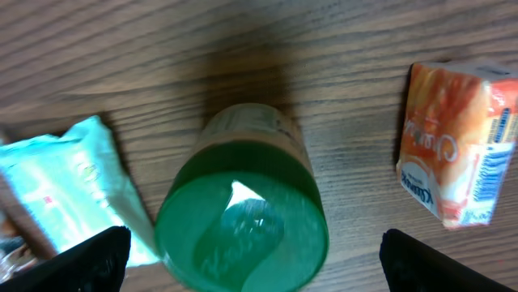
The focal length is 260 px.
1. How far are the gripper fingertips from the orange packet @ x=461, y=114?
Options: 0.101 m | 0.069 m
0.101 m
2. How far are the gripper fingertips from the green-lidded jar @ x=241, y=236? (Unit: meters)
0.006 m
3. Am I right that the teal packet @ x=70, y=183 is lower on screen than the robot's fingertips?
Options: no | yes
no
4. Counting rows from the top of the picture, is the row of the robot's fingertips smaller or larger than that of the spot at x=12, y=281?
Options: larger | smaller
smaller
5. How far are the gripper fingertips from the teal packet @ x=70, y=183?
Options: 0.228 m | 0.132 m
0.132 m
